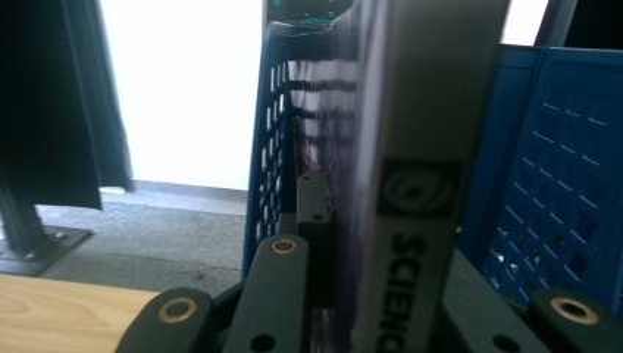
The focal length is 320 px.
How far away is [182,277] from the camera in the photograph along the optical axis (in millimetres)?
1240

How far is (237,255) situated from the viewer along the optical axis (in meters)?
1.386

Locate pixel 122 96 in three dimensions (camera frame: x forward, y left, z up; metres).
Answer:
(1.572, 0.932, 0.395)

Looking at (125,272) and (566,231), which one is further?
(125,272)

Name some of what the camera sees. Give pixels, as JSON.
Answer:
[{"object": "book", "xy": [412, 183]}]

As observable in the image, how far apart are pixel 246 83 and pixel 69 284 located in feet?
4.154

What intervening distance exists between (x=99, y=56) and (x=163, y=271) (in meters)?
1.018

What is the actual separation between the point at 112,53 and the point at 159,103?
29.7cm

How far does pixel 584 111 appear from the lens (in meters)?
0.188

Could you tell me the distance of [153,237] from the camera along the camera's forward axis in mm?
1443

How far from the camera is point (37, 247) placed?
1280 millimetres

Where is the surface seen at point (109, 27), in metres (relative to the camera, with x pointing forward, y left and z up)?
(1.443, 0.917, 0.678)

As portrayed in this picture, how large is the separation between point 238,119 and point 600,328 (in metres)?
1.592

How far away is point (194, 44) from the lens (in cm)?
144.1

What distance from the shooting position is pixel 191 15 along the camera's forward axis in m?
1.392

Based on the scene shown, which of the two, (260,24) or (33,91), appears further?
(260,24)

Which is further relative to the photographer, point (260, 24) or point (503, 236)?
point (260, 24)

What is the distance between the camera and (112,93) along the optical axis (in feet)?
5.089
